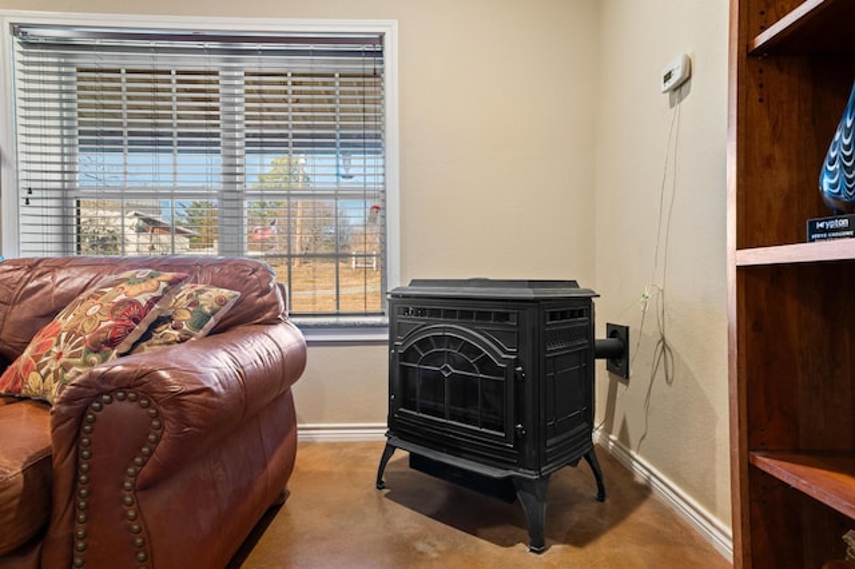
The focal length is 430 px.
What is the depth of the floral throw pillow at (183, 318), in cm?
132.1
